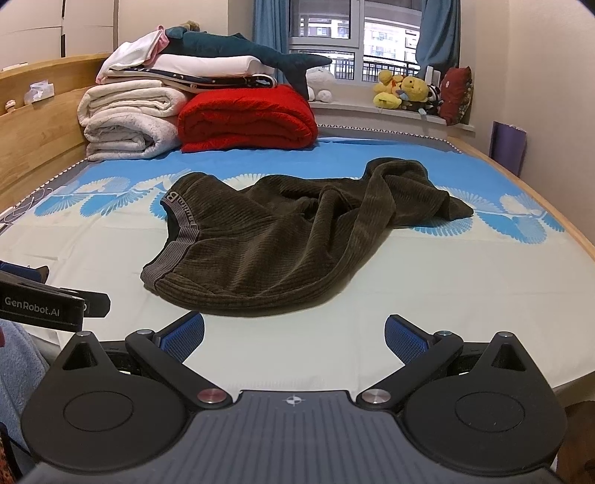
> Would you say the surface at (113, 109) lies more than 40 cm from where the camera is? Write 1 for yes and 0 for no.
1
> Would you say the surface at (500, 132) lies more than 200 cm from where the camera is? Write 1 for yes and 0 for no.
0
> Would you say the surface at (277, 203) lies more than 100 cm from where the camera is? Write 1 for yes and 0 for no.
0
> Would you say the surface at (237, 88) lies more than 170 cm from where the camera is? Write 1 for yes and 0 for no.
0
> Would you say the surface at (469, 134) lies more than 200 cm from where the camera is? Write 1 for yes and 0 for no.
0
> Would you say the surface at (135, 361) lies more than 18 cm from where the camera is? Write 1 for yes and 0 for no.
0
